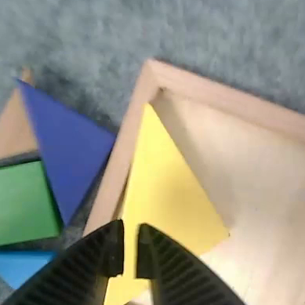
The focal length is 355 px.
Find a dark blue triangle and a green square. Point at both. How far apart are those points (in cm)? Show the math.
Dark blue triangle: at (65, 149), depth ≈ 16.1 cm
Green square: at (13, 201), depth ≈ 16.5 cm
Difference across the image ≈ 3.4 cm
Depth difference = 16.5 - 16.1 = 0.4 cm
Distance = sqrt(difference across the image^2 + depth difference^2) = sqrt(3.4^2 + 0.4^2) = 3.4 cm
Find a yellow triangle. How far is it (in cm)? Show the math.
Position in the image: (168, 192)
Edges: (121, 210), (227, 229)
Apparent size = sqrt((227 - 121)^2 + (229 - 210)^2) = 108 px
Real size ≈ 4.8 cm
Distance from the camera = focal length * real size / apparent size = 355 * 4.8 / 108 = 15.8 cm
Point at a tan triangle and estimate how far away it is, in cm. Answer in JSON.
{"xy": [10, 133], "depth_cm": 16.9}
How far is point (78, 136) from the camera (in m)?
0.161
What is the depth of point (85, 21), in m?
0.170
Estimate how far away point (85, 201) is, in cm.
16.9
